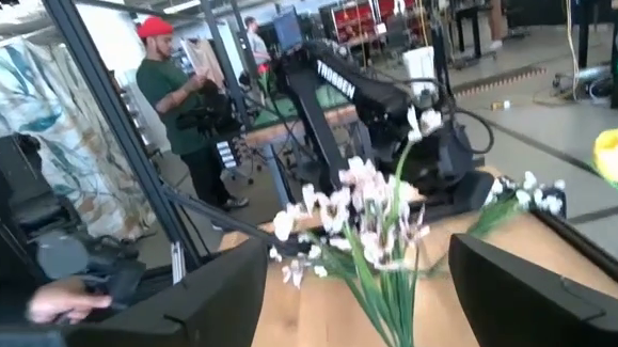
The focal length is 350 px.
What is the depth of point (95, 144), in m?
3.161
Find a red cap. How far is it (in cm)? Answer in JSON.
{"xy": [156, 27], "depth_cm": 253.0}
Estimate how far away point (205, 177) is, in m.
2.773
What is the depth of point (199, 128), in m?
2.304
